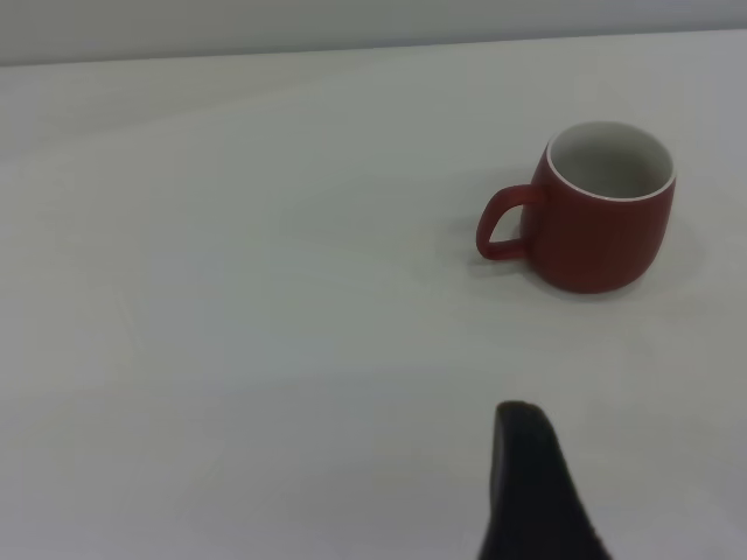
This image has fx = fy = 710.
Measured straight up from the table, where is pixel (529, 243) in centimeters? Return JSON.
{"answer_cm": 2.1}

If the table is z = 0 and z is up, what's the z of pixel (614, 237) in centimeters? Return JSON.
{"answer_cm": 5.8}

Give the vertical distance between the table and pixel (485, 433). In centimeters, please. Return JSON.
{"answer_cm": 0.0}

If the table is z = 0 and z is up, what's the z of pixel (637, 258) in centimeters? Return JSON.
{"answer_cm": 3.5}

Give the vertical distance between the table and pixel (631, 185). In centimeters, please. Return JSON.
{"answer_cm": 4.9}

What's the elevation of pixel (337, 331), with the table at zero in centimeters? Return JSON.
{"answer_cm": 0.0}

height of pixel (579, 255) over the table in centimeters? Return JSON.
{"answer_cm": 3.7}

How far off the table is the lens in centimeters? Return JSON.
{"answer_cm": 38.0}

